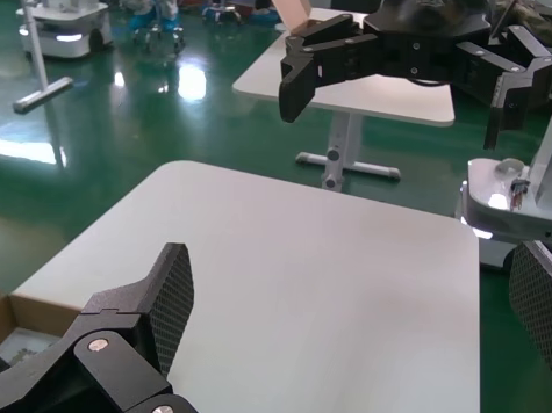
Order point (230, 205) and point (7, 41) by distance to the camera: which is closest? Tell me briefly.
Point (230, 205), by the look of it.
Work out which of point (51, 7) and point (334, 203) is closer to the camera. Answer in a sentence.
It's point (334, 203).
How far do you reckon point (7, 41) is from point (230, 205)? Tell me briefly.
Estimated: 4.356 m.
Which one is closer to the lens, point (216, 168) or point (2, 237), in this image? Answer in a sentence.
The closer one is point (216, 168).
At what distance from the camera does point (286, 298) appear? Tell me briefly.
Depth: 0.696 m.
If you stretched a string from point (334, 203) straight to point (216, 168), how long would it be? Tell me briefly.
Roughly 0.256 m in a straight line.
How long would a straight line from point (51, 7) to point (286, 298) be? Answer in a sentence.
That's roughly 4.021 m.
